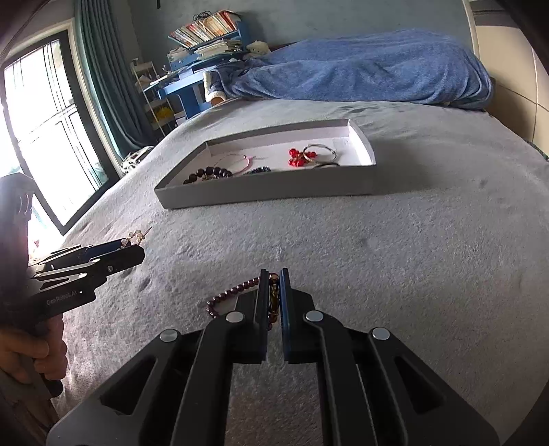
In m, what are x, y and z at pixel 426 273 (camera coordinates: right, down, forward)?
(0.121, 0.038, 0.131)

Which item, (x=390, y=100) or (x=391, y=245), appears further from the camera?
(x=390, y=100)

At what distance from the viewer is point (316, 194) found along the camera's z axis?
0.231 metres

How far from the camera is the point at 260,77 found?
82.8 cm

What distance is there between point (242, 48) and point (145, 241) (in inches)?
65.80

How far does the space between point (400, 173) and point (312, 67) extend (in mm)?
816

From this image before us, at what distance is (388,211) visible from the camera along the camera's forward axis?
0.631 ft

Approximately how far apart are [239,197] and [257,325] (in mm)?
194

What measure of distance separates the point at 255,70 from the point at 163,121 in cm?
147.1

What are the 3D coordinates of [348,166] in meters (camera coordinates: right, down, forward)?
(0.077, -0.059, 0.199)

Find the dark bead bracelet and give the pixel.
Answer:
(237,292)

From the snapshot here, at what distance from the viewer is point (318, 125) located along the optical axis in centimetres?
34.7

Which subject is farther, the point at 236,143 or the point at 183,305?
the point at 236,143

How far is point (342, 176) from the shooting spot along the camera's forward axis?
208 millimetres

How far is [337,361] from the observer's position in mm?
51

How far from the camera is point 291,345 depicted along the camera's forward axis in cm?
6.2

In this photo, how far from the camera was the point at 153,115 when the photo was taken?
1729 millimetres

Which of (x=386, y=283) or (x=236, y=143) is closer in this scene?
(x=386, y=283)
